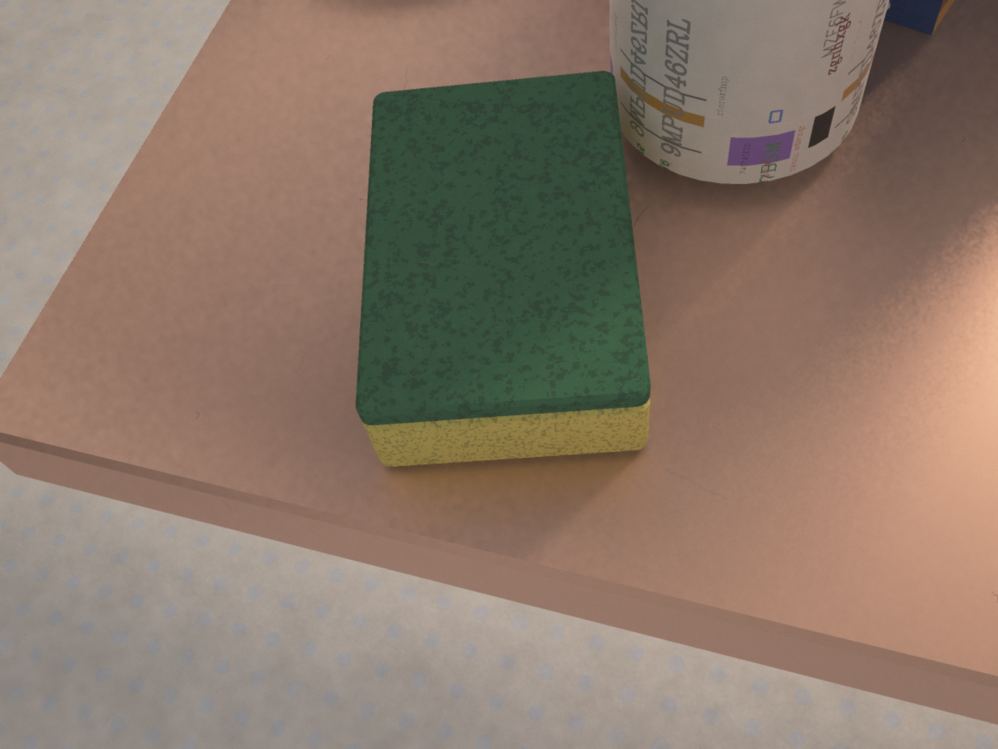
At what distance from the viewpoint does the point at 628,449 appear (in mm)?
242

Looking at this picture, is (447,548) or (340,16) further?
(340,16)

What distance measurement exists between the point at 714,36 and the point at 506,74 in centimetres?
9.5

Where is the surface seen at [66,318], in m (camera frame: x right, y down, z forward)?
(-0.123, -0.016, 0.284)

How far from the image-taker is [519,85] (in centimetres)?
27.2

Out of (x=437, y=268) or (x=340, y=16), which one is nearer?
(x=437, y=268)

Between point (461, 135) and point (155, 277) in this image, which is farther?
point (155, 277)

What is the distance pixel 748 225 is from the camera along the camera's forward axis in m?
0.276

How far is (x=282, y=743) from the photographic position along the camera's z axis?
107.4 cm

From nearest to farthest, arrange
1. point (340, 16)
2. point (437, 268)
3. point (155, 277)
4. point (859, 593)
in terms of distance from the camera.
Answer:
1. point (859, 593)
2. point (437, 268)
3. point (155, 277)
4. point (340, 16)

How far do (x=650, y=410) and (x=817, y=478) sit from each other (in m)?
0.042

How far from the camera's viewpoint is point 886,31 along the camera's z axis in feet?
1.010

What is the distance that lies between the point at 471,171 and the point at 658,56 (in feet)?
0.180

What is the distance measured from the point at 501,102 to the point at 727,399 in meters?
0.099

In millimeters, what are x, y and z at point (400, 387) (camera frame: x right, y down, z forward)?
(-22, 3, 227)

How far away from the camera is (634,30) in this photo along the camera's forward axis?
0.825ft

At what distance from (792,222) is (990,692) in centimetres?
12.8

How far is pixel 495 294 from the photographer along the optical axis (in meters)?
0.237

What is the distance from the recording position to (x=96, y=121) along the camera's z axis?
160.0cm

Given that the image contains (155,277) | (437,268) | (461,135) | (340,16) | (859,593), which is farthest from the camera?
(340,16)

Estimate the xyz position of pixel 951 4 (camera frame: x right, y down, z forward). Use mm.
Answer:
(141, -115, 311)

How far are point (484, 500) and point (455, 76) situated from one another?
0.480 ft

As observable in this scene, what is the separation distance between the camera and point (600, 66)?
0.313 meters
